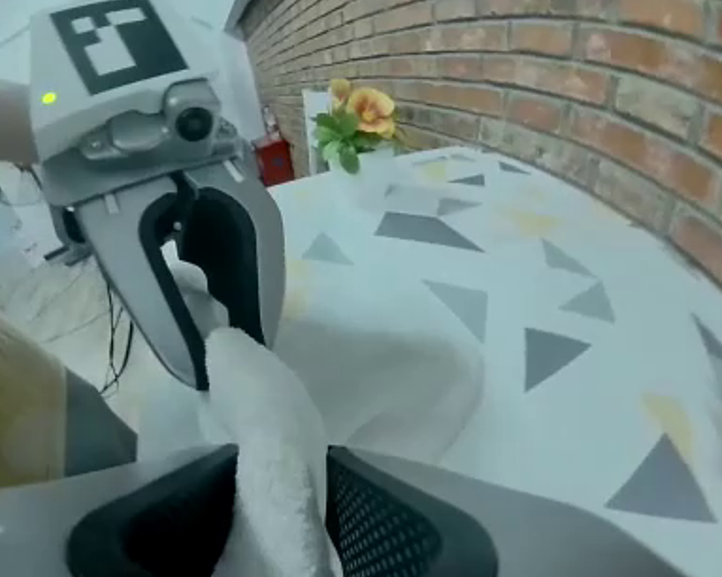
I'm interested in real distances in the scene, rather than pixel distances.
Pixel (31, 230) and pixel (246, 95) sit about 239.3 cm from each other.
distance from pixel (134, 225) to pixel (76, 289) is roughly 235.6 cm
Looking through the camera, pixel (281, 398) is about 10.5 cm away.
